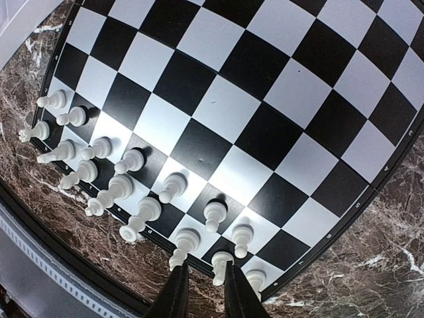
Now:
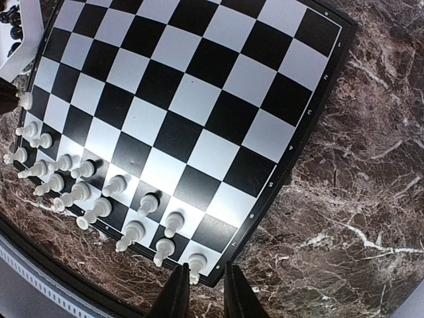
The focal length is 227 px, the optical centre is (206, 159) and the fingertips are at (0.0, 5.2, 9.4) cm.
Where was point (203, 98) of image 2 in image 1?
[309, 94]
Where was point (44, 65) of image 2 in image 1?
[83, 19]
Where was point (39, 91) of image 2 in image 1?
[73, 51]
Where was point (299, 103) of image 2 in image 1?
[404, 121]
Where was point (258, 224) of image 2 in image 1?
[332, 244]
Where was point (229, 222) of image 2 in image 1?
[303, 241]
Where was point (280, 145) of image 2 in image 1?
[377, 164]
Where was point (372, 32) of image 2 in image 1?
out of view
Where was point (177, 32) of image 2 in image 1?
[285, 3]
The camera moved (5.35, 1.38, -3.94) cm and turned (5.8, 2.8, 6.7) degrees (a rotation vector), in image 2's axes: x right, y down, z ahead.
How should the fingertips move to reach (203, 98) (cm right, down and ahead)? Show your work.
Match in image 1: (309, 94)
Lens distortion: too large to triangulate
Depth by eye ≈ 16.8 cm
Right of the camera = (x − centre x) × depth / focal length = (203 − 206) × 16.8 / 227 = -0.2 cm
Down from the camera = (y − centre y) × depth / focal length = (98 − 159) × 16.8 / 227 = -4.5 cm
Offset = (right, down, depth) − fingertips = (-0.2, -4.5, 16.8) − (0.0, 5.2, 9.4) = (-0.2, -9.7, 7.4) cm
Between the fingers? no
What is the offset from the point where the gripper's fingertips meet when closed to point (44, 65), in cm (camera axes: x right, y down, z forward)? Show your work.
Match in image 1: (83, 19)
Lens distortion: too large to triangulate
Depth by eye ≈ 18.0 cm
Right of the camera ≈ -16.7 cm
Down from the camera ≈ -9.7 cm
Offset = (right, down, depth) − fingertips = (-16.7, -9.7, 18.0) − (0.0, 5.2, 9.4) = (-16.7, -14.9, 8.6) cm
Between the fingers? no
